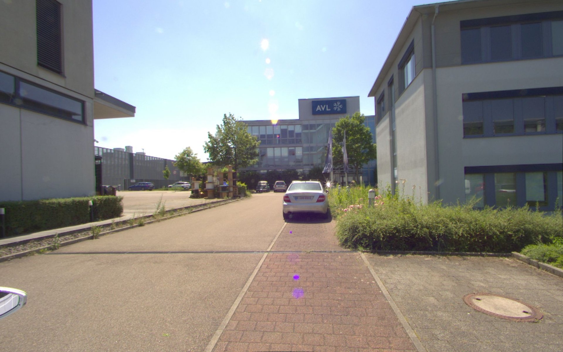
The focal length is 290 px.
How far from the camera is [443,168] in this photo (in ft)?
43.1

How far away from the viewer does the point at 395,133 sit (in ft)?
68.0

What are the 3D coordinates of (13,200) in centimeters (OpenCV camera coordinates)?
(-712, 49, 763)

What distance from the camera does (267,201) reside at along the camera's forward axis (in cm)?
2263

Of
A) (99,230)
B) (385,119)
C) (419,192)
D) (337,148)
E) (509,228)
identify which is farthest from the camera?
(337,148)

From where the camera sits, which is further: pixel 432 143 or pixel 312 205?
pixel 432 143

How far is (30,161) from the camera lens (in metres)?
9.32

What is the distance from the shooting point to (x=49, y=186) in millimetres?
9956

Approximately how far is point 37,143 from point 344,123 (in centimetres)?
3471

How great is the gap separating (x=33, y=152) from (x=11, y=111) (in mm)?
1354

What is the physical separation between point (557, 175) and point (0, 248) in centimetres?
1917

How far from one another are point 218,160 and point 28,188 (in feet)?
93.6

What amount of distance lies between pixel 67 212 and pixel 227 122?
3192 cm

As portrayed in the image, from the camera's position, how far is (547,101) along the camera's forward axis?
41.6 feet

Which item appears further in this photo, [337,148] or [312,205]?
[337,148]

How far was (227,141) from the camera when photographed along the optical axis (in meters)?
39.6

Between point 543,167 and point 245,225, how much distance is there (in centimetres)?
1303

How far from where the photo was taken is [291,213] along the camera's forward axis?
1085cm

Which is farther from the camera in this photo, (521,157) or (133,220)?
(521,157)

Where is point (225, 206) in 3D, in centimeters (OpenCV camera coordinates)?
(-360, 155, 1821)

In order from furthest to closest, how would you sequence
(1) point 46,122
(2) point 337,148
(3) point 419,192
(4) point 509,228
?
1. (2) point 337,148
2. (3) point 419,192
3. (1) point 46,122
4. (4) point 509,228

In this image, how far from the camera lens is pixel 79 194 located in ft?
36.9

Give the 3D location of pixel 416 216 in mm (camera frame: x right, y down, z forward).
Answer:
(2921, 737, 6228)
